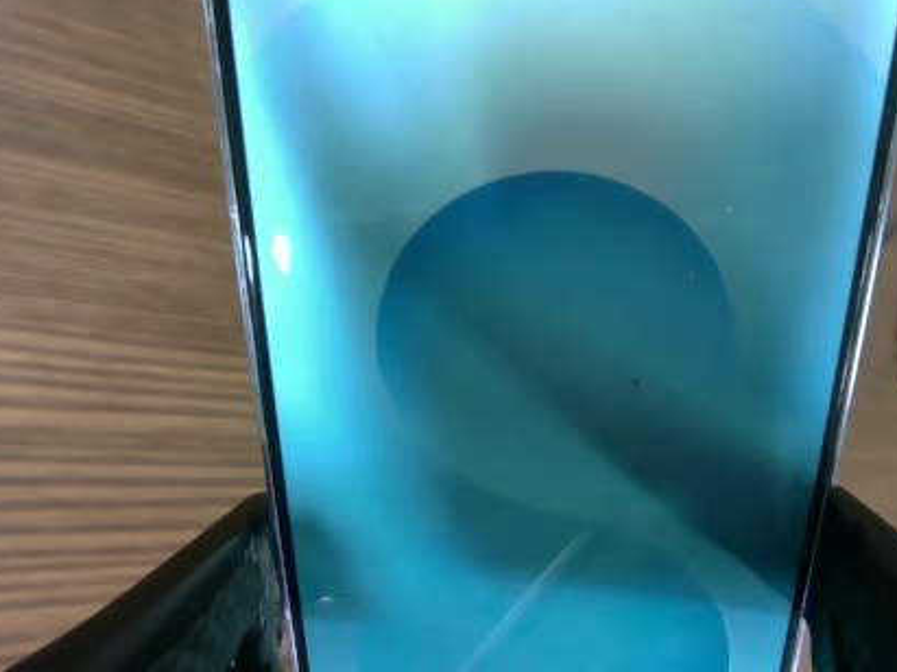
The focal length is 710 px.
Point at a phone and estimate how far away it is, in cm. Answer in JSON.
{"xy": [559, 86], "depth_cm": 7.2}
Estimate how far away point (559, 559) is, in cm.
9.0
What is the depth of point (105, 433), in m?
0.20
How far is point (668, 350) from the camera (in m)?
0.08
